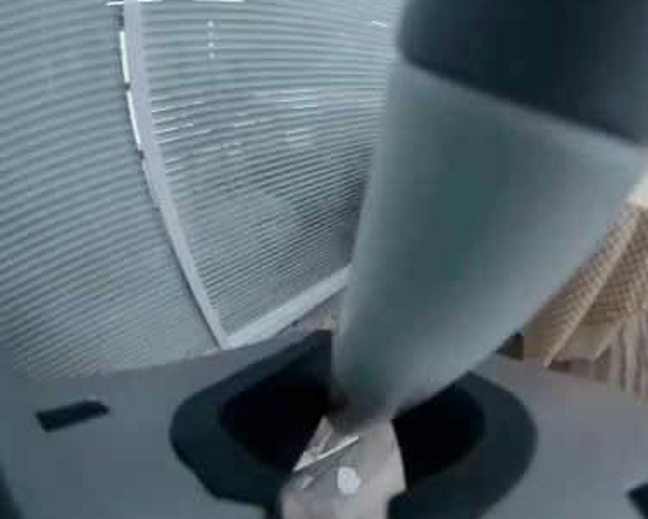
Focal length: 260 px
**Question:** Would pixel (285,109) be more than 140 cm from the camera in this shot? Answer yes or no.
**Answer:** no

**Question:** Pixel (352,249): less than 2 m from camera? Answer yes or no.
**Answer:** yes

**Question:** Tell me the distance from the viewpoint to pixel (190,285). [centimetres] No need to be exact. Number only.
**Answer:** 71

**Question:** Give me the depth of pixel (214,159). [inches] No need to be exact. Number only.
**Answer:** 23

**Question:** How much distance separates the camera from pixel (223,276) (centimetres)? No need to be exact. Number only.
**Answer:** 80

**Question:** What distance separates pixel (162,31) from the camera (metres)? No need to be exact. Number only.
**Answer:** 0.36

